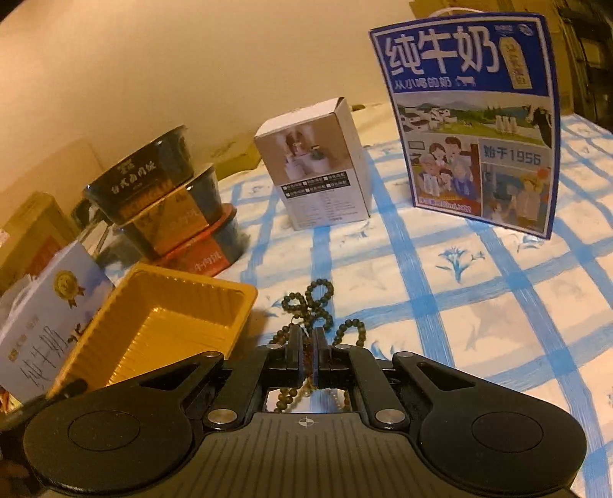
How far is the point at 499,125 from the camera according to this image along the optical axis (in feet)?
0.815

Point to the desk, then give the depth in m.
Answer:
[479, 276], 0.293 m

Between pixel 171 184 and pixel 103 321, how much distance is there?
23.3cm

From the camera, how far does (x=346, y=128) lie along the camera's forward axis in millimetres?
398

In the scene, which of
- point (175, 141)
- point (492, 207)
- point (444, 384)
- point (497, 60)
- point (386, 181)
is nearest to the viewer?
point (444, 384)

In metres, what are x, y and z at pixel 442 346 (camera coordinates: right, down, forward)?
(0.134, 0.080, 0.251)

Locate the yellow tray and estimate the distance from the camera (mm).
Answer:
(161,318), 399 mm

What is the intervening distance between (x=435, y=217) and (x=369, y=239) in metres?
0.109

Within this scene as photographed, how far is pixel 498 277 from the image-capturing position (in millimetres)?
279

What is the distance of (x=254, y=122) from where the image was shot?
114.0cm

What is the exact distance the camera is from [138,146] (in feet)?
3.876

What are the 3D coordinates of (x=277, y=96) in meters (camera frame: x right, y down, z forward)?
(-0.119, -0.715, 1.064)

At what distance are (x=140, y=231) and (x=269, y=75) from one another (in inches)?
37.47

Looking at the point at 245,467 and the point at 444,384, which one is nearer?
the point at 245,467

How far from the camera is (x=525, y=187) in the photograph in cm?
27.0

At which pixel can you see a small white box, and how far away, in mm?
[318,169], 420 mm

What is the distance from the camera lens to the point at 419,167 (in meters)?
0.382

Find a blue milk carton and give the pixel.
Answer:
[475, 123]

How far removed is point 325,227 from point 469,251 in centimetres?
24.1

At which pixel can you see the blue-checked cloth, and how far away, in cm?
(441, 291), 30.1 cm

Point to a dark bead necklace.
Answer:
(312, 307)

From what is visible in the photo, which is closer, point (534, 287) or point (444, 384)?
point (444, 384)

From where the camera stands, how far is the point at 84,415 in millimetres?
45
